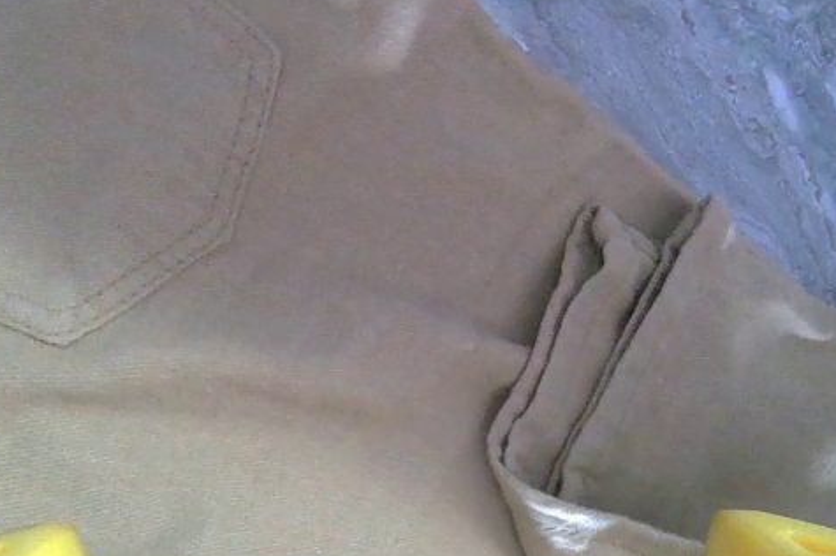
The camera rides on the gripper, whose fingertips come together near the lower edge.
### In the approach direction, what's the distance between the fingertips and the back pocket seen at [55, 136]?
12.3 cm.

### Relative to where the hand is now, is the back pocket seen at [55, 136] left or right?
Left.

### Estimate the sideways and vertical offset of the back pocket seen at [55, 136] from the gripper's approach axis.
9.4 cm left, then 2.9 cm up.

